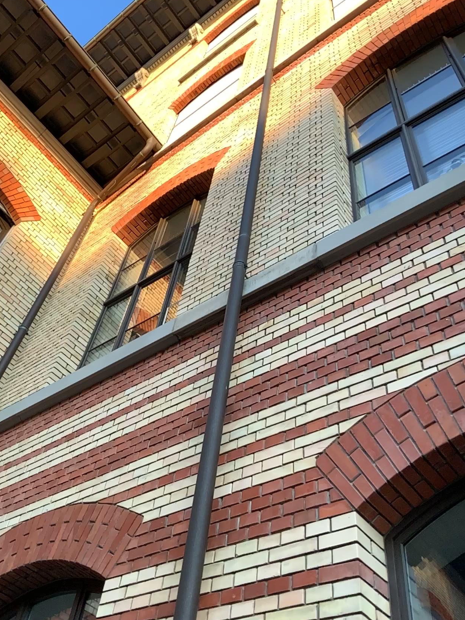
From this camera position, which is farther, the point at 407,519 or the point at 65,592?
the point at 65,592

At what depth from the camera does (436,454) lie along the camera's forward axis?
2.56 meters

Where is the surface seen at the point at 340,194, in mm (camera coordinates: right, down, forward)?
(857, -920, 4748)

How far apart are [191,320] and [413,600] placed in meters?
2.52

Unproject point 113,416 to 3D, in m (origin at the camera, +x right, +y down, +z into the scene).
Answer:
(-0.90, 0.80, 4.50)

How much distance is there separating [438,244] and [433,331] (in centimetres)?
66

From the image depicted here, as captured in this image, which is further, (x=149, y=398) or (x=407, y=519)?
(x=149, y=398)

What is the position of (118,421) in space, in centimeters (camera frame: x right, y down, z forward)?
(-84, 82, 438)

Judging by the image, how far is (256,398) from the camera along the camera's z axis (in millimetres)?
3467

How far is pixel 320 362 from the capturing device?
337 cm

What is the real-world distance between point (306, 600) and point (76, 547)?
5.98 feet

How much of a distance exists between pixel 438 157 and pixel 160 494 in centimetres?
342

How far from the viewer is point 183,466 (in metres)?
3.51

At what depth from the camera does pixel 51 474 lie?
14.8ft

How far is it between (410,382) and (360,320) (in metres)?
0.64

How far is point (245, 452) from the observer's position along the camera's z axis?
10.6 feet

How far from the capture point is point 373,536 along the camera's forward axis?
8.28ft

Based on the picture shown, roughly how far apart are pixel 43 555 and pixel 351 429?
2286mm

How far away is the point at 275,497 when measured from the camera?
2884mm

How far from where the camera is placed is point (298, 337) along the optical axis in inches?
144
